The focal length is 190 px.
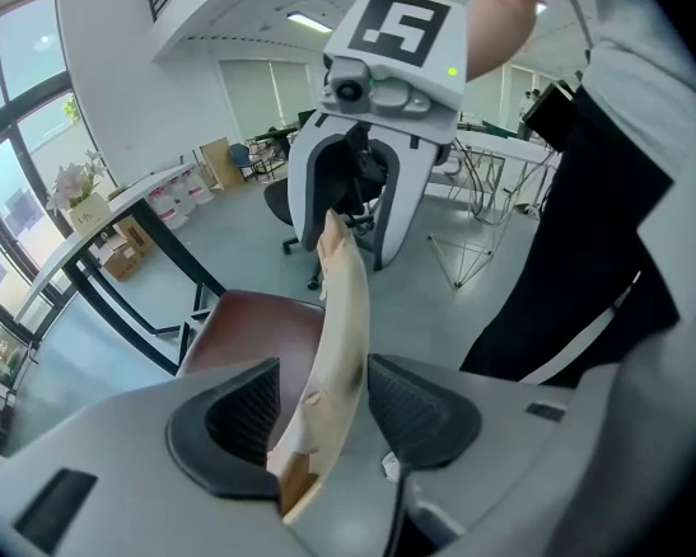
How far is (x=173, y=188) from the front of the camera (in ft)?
5.529

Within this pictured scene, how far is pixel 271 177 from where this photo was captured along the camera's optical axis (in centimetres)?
303.6

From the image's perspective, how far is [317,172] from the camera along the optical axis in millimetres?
137

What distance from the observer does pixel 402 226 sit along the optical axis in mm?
125

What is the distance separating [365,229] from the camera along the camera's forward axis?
1.265 meters

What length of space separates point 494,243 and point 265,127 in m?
4.610

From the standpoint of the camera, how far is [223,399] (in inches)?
2.41

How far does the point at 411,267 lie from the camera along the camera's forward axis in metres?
1.064

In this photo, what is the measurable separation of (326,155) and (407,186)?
71mm

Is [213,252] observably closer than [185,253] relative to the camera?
No

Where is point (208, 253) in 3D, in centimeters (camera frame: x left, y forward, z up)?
(116.2, 133.8, 19.8)

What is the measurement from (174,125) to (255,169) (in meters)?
1.692

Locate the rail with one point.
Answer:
[340,317]

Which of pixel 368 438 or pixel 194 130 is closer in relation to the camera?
pixel 368 438

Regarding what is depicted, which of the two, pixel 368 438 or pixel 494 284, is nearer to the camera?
pixel 368 438

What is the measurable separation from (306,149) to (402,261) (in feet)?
3.383

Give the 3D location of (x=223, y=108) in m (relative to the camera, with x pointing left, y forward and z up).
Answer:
(2.094, 2.174, 2.973)

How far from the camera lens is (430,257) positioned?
1.103m
